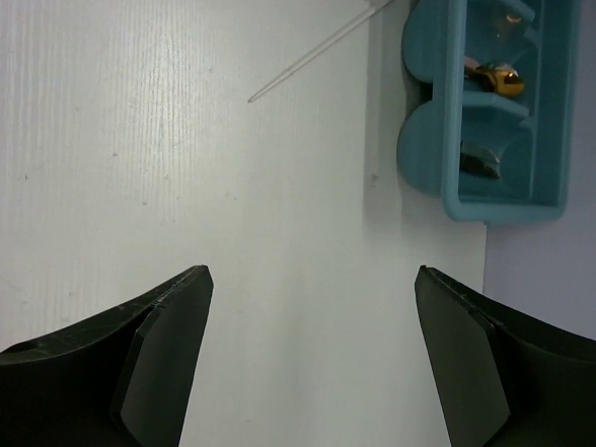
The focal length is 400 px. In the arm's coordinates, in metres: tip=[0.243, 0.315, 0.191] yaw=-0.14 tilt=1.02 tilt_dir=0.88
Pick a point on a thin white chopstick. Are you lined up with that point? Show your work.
Thin white chopstick: at (365, 15)
Going straight down, the gripper lands at: (148, 240)
Offset right in the picture: about 0.226 m
Offset up in the picture: about 0.225 m
Picture right, in the arm's axes = (cos(yaw), sin(yaw)) = (cos(-0.14), sin(-0.14)) = (0.990, -0.140)
Picture up, in the arm's axes = (-sin(yaw), cos(yaw)) = (0.140, 0.990)
Move = offset right * picture right + offset up * picture up = 0.226 * (0.990, -0.140) + 0.225 * (0.140, 0.990) = (0.255, 0.191) m
New position = tip + move = (0.243, 0.315) + (0.255, 0.191) = (0.498, 0.506) m
Length of the move = sqrt(0.255^2 + 0.191^2) = 0.319 m
Lined up (within 0.02 m)? 0.319 >= 0.02, so no
